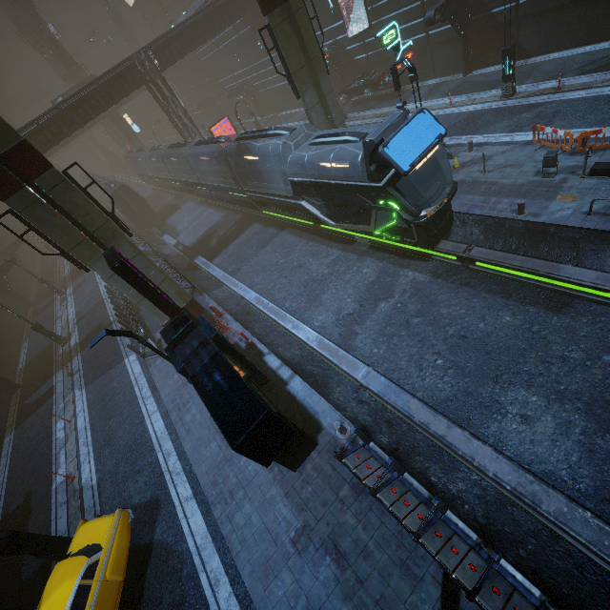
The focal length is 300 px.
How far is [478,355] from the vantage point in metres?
10.3

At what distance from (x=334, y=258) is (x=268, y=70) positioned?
3291 centimetres

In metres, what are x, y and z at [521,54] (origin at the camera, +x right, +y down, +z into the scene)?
(14.07, -16.24, 19.80)

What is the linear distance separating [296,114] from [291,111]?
3.29 metres

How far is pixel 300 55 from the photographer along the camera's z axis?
15867mm

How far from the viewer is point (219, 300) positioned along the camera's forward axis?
61.4 feet

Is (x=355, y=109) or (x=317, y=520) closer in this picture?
(x=317, y=520)

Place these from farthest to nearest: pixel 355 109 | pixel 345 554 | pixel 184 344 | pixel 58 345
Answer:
1. pixel 355 109
2. pixel 58 345
3. pixel 184 344
4. pixel 345 554

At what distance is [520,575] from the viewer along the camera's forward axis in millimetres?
6074

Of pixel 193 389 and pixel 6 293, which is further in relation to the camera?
pixel 6 293

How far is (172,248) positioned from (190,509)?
980 inches

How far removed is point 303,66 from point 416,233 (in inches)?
444

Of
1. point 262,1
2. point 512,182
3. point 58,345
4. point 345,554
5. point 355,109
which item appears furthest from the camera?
point 355,109

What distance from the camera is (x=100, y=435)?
14820mm

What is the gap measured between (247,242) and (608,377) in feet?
68.4

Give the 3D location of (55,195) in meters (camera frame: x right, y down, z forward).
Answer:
(-9.87, -4.32, 12.08)

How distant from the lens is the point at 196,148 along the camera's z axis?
2614 cm

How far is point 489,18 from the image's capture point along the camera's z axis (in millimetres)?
19453

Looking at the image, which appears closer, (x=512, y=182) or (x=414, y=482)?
(x=414, y=482)

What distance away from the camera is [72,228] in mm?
12742

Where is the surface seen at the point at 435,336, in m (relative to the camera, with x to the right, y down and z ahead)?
(4.87, 1.20, 11.42)

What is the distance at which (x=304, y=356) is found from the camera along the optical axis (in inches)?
527

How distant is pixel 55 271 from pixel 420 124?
48.5 metres
